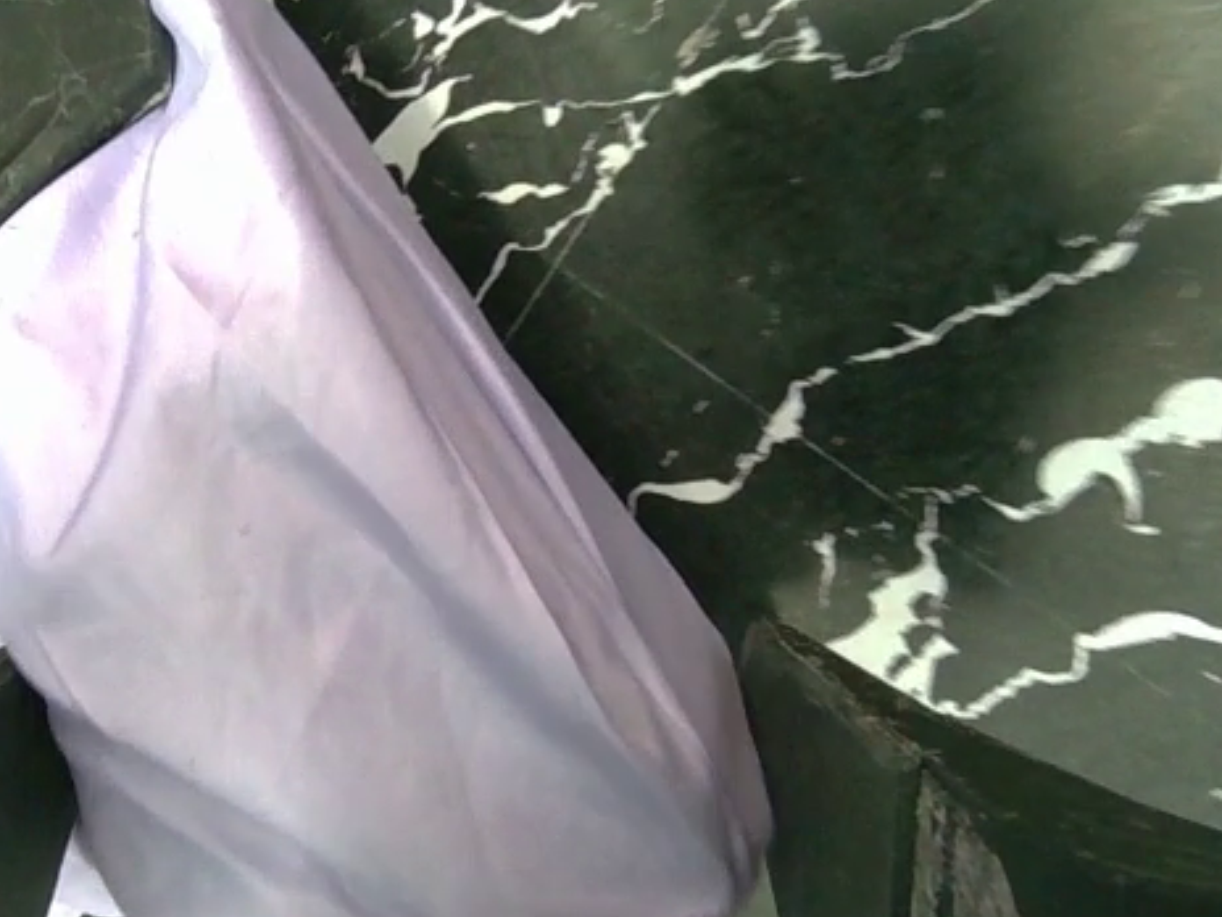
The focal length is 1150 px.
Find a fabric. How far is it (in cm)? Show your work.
Location: (359, 636)
Endpoints: (24, 671), (496, 340)
Span in the image = √((496 - 24)² + (671 - 340)²) = 576 px
True span ≈ 6.2 cm
Depth = focal length × true span / span in the image = 1150 × 6.2 / 576 = 12.4 cm
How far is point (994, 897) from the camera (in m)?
0.078
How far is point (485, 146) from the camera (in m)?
0.162
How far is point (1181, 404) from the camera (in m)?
0.144
